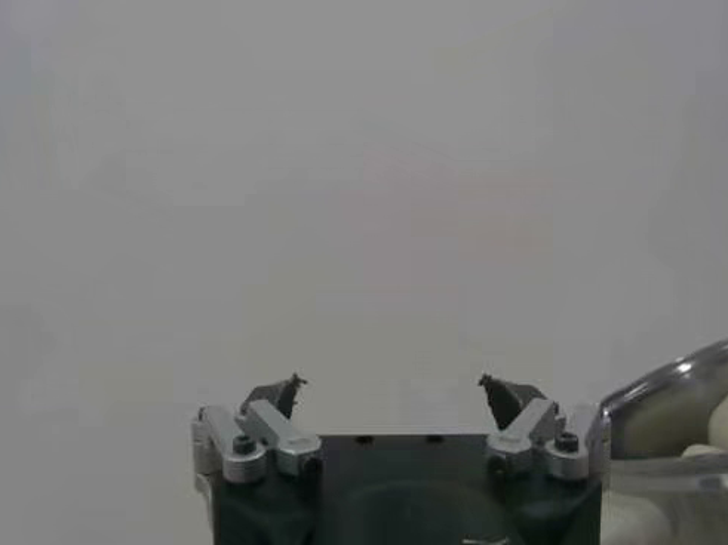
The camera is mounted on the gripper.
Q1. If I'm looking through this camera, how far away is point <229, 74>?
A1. 57.8 centimetres

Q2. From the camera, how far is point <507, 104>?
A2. 58.6 centimetres

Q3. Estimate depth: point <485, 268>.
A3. 57.6 centimetres

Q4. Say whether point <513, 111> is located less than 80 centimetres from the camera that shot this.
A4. yes

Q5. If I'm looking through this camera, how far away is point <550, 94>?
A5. 58.8 centimetres

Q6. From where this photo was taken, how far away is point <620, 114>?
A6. 58.9 centimetres

